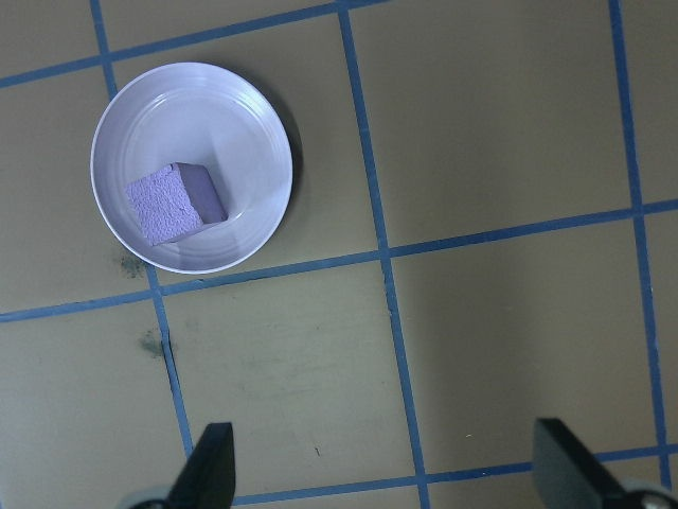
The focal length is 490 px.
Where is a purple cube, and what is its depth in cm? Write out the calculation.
Pixel: (175, 203)
Edge pixels: (137, 218), (213, 185)
Size in pixels = sqrt((213 - 137)**2 + (218 - 185)**2) = 83 px
Actual size ~ 7.7 cm
Distance from the camera = focal length * actual size / size in pixels = 490 * 7.7 / 83 = 45.5 cm
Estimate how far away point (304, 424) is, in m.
0.511
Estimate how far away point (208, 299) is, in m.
0.505
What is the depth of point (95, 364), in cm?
52.4
